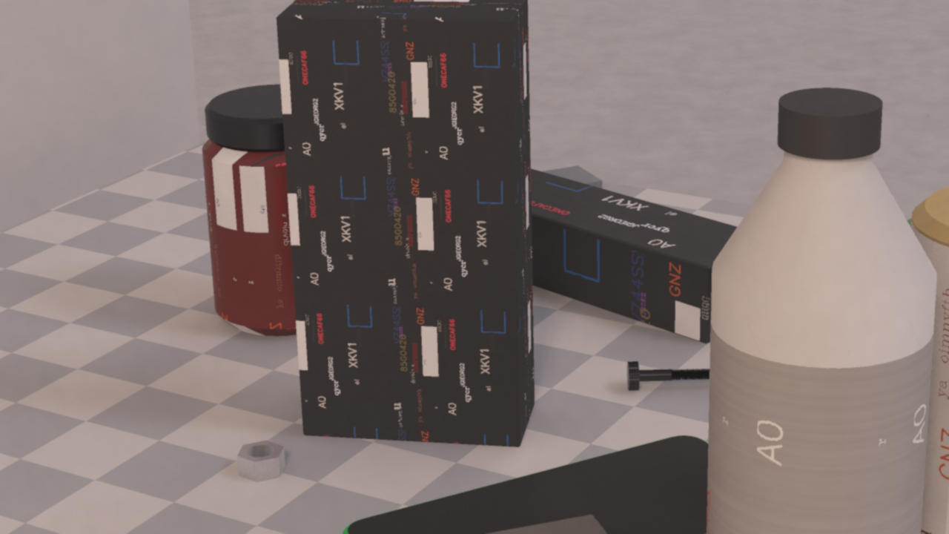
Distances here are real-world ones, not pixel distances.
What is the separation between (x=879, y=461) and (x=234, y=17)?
12.157 feet

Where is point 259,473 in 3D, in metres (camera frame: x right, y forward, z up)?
(-0.081, 0.724, -0.078)

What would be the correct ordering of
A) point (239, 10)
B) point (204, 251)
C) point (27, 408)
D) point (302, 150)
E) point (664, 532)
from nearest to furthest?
point (664, 532) → point (302, 150) → point (27, 408) → point (204, 251) → point (239, 10)

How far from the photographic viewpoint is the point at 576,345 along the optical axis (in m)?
0.837

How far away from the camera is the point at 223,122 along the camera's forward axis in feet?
2.702

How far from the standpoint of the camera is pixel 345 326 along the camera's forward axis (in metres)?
0.740

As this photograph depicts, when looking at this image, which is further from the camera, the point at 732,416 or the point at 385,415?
the point at 385,415

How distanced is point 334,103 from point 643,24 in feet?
11.027

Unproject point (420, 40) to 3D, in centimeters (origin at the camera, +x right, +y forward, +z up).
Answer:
(-1.9, 69.4, 8.2)

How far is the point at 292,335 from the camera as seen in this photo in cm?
85.6

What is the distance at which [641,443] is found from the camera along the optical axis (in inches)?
29.43

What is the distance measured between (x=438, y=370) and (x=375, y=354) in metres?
0.025

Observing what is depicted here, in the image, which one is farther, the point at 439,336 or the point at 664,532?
the point at 439,336

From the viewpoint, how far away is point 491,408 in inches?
29.21

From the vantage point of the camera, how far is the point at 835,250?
0.554 metres

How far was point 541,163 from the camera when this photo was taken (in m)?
3.167

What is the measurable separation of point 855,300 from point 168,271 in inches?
18.14
